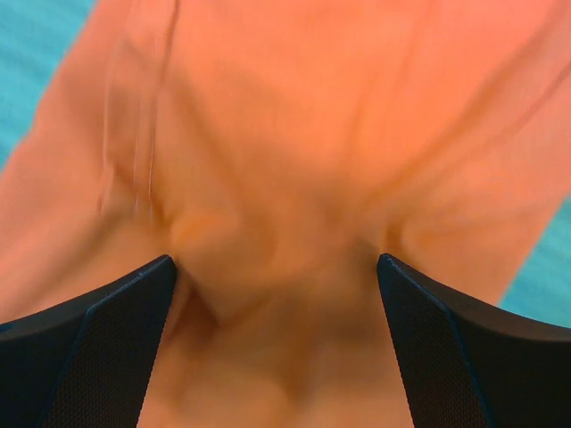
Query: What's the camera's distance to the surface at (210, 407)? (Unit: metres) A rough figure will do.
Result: 0.16 metres.
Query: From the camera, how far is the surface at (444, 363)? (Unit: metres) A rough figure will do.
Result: 0.08 metres.
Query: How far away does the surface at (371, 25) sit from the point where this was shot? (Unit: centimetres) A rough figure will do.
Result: 15 centimetres.
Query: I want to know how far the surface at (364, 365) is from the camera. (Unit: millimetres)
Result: 153 millimetres.
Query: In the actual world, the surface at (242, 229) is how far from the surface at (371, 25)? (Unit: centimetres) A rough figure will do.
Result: 10 centimetres.
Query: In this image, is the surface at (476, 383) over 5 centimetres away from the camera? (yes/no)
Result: Yes.
